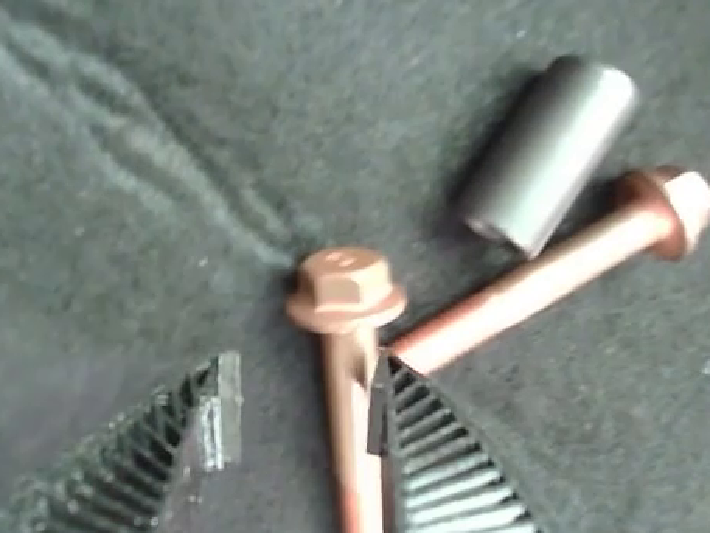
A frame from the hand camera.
Input: Work out how far the spot at pixel (31, 59) is from the camera's viewpoint. Reply in plain English.
Output: From the viewpoint of this photo, the spot at pixel (31, 59) is 4.3 inches away.
Input: Estimate how far from the lens the spot at pixel (344, 351) is. Reply in plain English.
Output: Looking through the camera, the spot at pixel (344, 351) is about 5.1 inches away.
Input: Compare the depth of the spot at pixel (173, 451) and the loose bolt @ (345, 449); which is closer to the camera? Reply in plain English.
Output: In this photo, of the spot at pixel (173, 451) and the loose bolt @ (345, 449), the one closer to the camera is the spot at pixel (173, 451).
Input: I'd like the distance from the camera to the spot at pixel (173, 38). Reply in plain English.
Output: The camera sees the spot at pixel (173, 38) at a depth of 4.5 inches.
